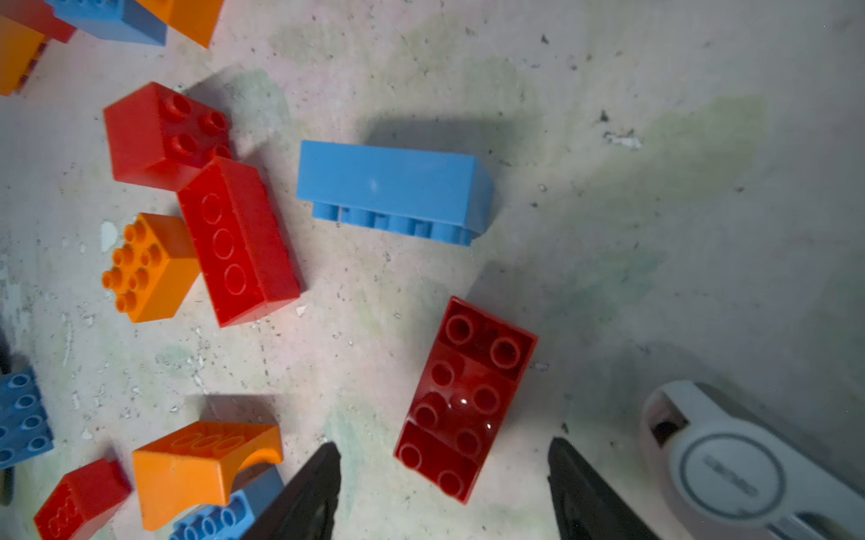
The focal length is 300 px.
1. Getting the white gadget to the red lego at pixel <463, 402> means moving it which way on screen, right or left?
Left.
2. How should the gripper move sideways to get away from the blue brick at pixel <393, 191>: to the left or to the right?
Right.
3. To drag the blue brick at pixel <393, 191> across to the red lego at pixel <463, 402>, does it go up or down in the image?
Down.
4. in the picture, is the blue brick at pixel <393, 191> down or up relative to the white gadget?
Up.
